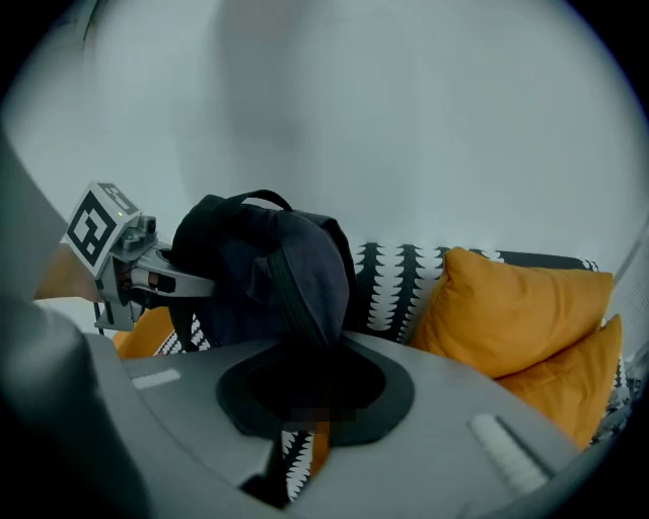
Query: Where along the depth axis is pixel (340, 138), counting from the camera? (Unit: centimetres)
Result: About 22.4 cm.
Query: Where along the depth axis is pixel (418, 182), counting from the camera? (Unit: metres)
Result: About 0.222 m.
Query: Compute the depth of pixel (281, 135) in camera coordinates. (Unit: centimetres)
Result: About 24.1 cm.
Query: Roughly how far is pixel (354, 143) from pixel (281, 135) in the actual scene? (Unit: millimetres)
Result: About 139 mm.
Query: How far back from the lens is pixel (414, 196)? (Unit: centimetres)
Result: About 23.1 cm.
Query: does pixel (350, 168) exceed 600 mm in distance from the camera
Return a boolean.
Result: False
